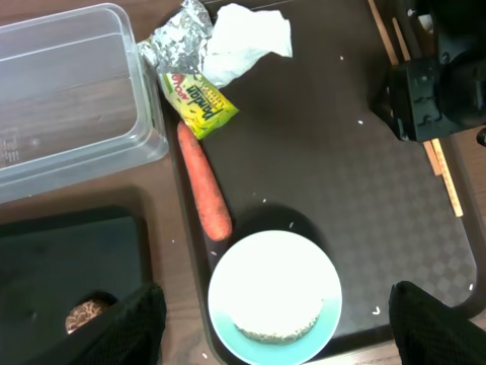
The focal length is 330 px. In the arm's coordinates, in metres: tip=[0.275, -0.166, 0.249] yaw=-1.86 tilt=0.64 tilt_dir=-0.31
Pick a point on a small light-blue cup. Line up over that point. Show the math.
Small light-blue cup: at (274, 296)
Spot straight below the gripper: (273, 261)
Gap right in the image ~ 0.002 m
Gap up in the image ~ -0.034 m
Image right, in the arm's axes = (cos(yaw), sin(yaw)) = (cos(-1.86), sin(-1.86)) = (-0.285, -0.958)
Image up, in the arm's axes = (-sin(yaw), cos(yaw)) = (0.958, -0.285)
Move = gap right * image right + gap up * image up = 0.002 * (-0.285, -0.958) + (-0.034) * (0.958, -0.285) = (-0.033, 0.008) m
New position = tip + move = (0.275, -0.166) + (-0.033, 0.008) = (0.242, -0.158) m
Length of the move = sqrt((-0.033)**2 + 0.008**2) = 0.034 m
Lined up already (within 0.02 m)? 0.034 >= 0.02, so no
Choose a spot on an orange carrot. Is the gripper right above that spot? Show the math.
Orange carrot: at (204, 183)
Spot straight below the gripper: (273, 261)
Gap right in the image ~ -0.072 m
Gap up in the image ~ 0.078 m
Image right, in the arm's axes = (cos(yaw), sin(yaw)) = (cos(-1.86), sin(-1.86)) = (-0.285, -0.958)
Image up, in the arm's axes = (-sin(yaw), cos(yaw)) = (0.958, -0.285)
Move = gap right * image right + gap up * image up = -0.072 * (-0.285, -0.958) + 0.078 * (0.958, -0.285) = (0.095, 0.047) m
New position = tip + move = (0.275, -0.166) + (0.095, 0.047) = (0.370, -0.119) m
Length of the move = sqrt(0.095**2 + 0.047**2) = 0.106 m
Lined up (within 0.02 m)? 0.106 >= 0.02, so no
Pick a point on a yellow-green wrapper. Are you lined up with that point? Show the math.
Yellow-green wrapper: at (198, 99)
Spot straight below the gripper: (273, 261)
Gap right in the image ~ -0.085 m
Gap up in the image ~ 0.174 m
Image right, in the arm's axes = (cos(yaw), sin(yaw)) = (cos(-1.86), sin(-1.86)) = (-0.285, -0.958)
Image up, in the arm's axes = (-sin(yaw), cos(yaw)) = (0.958, -0.285)
Move = gap right * image right + gap up * image up = -0.085 * (-0.285, -0.958) + 0.174 * (0.958, -0.285) = (0.191, 0.032) m
New position = tip + move = (0.275, -0.166) + (0.191, 0.032) = (0.466, -0.134) m
Length of the move = sqrt(0.191**2 + 0.032**2) = 0.194 m
Lined up (within 0.02 m)? 0.194 >= 0.02, so no
